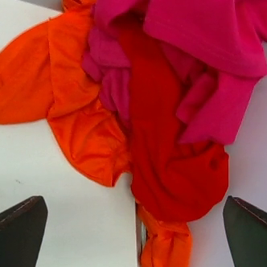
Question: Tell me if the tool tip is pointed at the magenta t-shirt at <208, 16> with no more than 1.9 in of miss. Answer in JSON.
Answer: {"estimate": false}

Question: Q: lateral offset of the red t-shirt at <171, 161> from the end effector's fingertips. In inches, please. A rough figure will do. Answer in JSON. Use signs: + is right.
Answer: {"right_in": 2}

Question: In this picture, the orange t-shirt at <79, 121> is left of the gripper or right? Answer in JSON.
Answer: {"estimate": "left"}

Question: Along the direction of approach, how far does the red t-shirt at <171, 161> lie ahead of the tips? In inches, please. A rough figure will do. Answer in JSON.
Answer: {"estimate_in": 8}

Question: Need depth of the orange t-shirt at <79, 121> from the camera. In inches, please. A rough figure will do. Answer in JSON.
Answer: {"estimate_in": 17}

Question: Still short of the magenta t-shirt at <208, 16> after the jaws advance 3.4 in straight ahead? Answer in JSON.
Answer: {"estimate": true}

